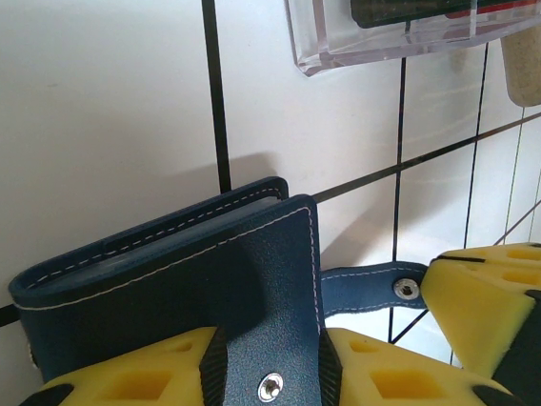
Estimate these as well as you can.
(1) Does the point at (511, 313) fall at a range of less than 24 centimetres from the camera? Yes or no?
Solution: yes
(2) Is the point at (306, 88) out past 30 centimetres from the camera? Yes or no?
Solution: no
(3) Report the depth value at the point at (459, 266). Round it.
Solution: ~13 centimetres
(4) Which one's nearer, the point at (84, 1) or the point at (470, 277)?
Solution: the point at (84, 1)
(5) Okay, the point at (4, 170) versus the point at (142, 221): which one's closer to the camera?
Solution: the point at (4, 170)
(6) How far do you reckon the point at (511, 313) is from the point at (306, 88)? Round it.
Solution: ~9 centimetres
